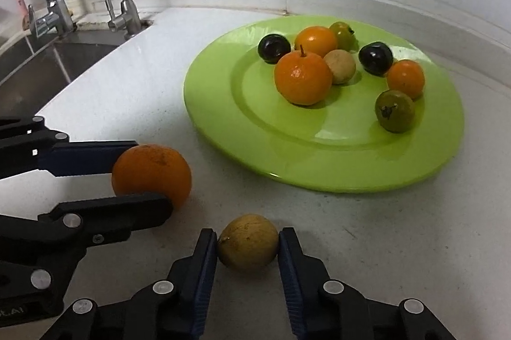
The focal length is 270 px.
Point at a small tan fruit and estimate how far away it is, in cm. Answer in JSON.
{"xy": [248, 242], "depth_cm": 10.5}
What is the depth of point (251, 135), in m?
0.164
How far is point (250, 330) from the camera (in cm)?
10.6
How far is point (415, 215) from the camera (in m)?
0.132
